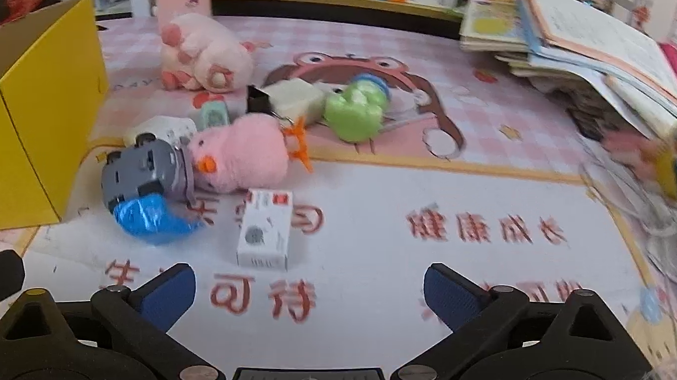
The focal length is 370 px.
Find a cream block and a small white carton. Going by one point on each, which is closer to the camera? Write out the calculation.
Cream block: pixel (292, 96), depth ≈ 32.4 cm
Small white carton: pixel (266, 229), depth ≈ 23.0 cm
Depths: 23.0 < 32.4
Closer to the camera: small white carton
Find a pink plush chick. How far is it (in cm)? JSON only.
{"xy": [241, 157], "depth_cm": 24.6}
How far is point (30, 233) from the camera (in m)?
0.228
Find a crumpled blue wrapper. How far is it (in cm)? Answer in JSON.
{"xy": [148, 219], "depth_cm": 20.3}
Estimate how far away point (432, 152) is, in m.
0.324
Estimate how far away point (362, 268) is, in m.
0.229
